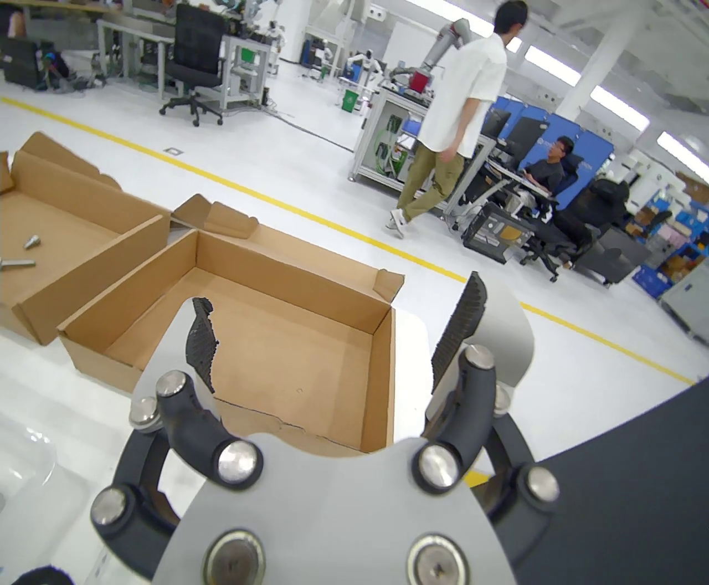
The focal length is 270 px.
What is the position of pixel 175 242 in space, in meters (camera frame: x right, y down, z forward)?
(-0.219, -0.053, 0.350)

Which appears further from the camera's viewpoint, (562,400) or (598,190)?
(598,190)

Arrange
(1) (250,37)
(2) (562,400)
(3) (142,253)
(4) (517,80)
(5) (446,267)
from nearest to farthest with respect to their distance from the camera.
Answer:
1. (3) (142,253)
2. (2) (562,400)
3. (5) (446,267)
4. (1) (250,37)
5. (4) (517,80)

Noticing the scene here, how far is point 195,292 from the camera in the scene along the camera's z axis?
0.384m

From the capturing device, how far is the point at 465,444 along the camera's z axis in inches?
2.48

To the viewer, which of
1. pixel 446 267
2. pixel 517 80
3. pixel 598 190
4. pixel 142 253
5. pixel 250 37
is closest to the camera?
pixel 142 253

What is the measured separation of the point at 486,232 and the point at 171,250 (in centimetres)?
264.2

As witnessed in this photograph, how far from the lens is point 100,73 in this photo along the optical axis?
2.776 metres

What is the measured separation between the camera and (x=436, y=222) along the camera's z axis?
262.2 centimetres

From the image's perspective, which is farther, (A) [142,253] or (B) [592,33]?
(B) [592,33]

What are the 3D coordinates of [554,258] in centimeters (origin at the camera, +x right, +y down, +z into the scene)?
(248.9, -28.3, 295.4)

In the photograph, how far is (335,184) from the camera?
8.289 feet

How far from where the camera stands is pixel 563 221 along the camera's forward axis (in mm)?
2653

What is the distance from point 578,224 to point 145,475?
350.2 centimetres

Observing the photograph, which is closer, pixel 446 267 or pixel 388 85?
pixel 446 267

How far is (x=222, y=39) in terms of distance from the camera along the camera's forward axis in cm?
243.4

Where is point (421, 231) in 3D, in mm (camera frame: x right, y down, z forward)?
(715, -464, 2381)

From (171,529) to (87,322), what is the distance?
0.282 m

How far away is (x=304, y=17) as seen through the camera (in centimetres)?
534.0

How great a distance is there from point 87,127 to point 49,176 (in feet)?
8.015

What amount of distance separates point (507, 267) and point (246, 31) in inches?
149.51

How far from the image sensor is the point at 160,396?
7.6 cm

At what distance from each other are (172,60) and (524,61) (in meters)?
6.421
